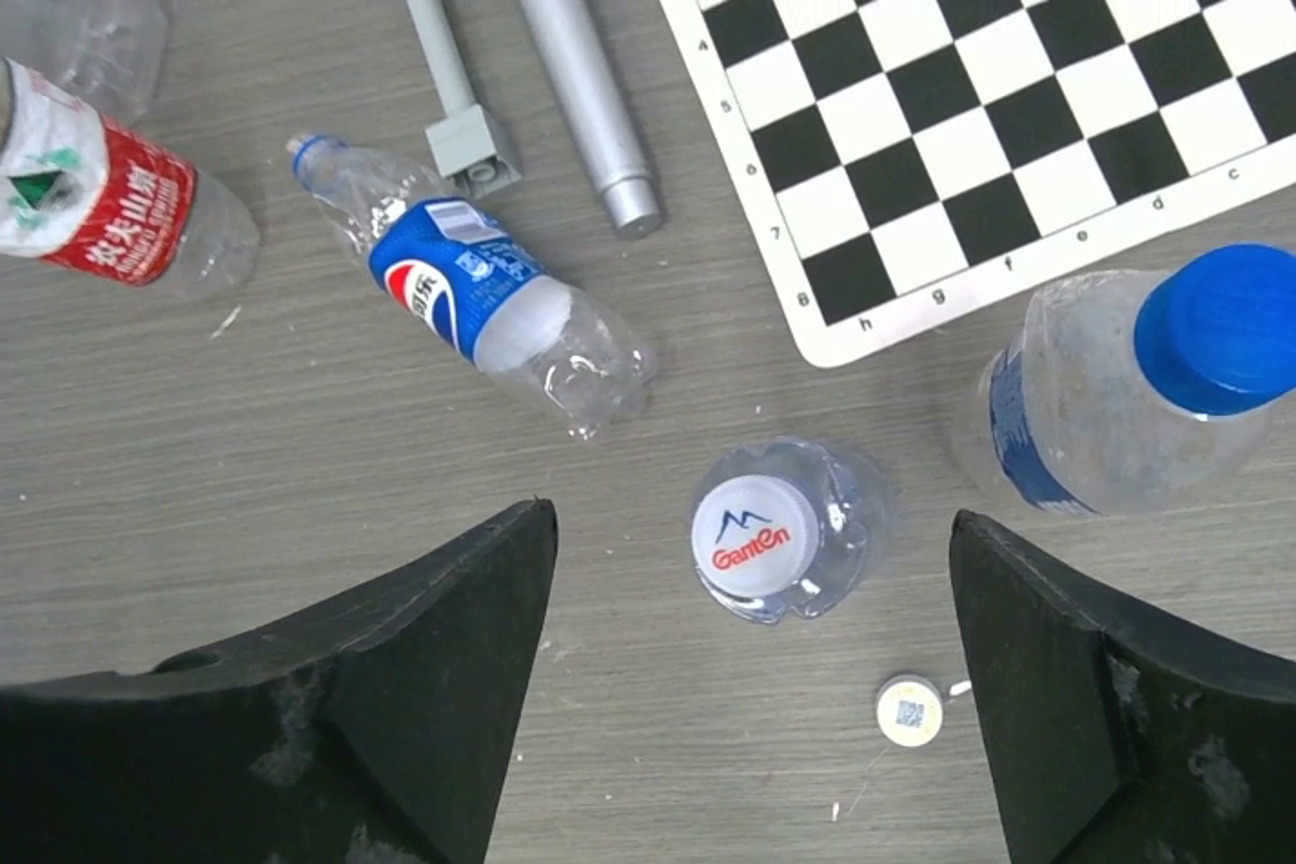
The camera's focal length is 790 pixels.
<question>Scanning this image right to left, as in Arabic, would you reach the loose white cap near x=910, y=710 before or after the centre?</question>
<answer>before</answer>
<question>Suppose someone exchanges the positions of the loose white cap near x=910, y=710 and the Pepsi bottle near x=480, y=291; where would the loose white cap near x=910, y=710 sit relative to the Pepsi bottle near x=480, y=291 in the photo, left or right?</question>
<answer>left</answer>
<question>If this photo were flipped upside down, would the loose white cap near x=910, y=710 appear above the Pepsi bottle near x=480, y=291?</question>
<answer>yes</answer>
